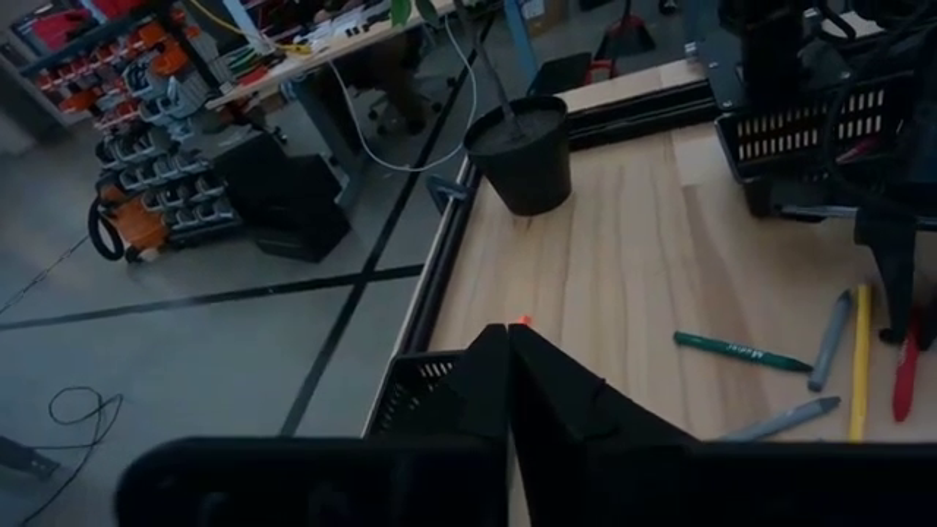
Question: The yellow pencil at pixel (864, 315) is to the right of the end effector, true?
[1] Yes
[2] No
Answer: 1

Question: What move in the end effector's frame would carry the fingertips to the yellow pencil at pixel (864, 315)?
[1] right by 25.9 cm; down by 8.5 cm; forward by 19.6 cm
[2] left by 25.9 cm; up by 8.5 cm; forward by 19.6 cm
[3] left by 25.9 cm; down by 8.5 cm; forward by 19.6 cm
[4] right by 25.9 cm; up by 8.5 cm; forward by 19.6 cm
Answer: 1

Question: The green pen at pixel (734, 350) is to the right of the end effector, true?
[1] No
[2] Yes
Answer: 2

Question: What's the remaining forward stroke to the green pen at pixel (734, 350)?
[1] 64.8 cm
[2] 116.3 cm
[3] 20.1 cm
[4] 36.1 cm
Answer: 3

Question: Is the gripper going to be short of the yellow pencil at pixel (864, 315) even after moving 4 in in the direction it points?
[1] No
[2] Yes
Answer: 2

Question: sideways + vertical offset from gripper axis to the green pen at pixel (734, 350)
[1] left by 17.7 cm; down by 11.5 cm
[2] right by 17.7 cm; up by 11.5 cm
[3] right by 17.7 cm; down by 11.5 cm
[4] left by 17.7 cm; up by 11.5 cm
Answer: 3

